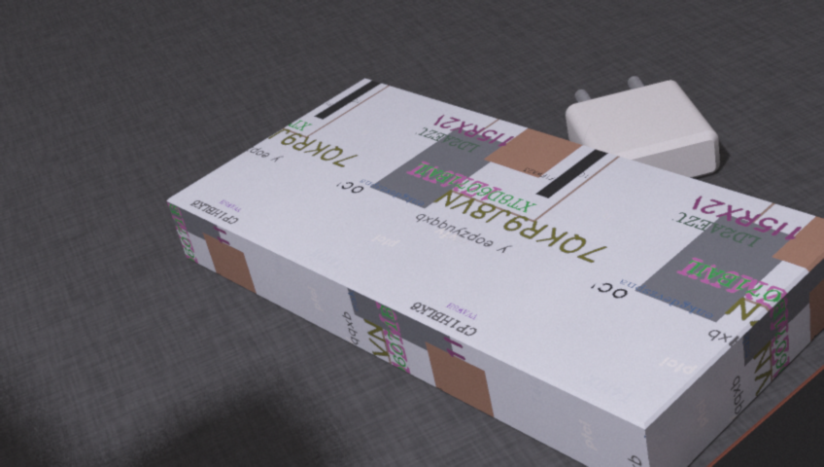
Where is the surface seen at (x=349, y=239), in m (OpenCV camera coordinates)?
(-0.018, 0.002, 0.362)

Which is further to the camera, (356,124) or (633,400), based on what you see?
(356,124)

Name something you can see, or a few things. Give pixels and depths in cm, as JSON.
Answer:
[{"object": "charger", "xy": [647, 127], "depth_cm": 39.7}]

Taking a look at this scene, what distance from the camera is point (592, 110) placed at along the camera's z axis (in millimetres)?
413

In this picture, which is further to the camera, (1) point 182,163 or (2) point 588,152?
(1) point 182,163

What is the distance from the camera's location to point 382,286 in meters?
0.340

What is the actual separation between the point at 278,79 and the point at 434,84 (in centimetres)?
7.0

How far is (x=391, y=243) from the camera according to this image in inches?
14.03

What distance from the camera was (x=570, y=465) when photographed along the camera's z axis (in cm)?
30.5

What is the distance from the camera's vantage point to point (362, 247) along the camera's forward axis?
0.357 m

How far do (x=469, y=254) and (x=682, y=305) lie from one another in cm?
6.3

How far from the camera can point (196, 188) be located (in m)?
0.404

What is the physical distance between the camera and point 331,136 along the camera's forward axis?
0.415 m

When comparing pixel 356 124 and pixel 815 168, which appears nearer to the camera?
pixel 815 168

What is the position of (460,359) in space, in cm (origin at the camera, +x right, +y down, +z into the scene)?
(1.2, 3.2, 32.0)

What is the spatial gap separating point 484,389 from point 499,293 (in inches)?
1.01

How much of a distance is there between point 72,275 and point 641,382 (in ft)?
0.695

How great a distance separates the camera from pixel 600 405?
286 millimetres
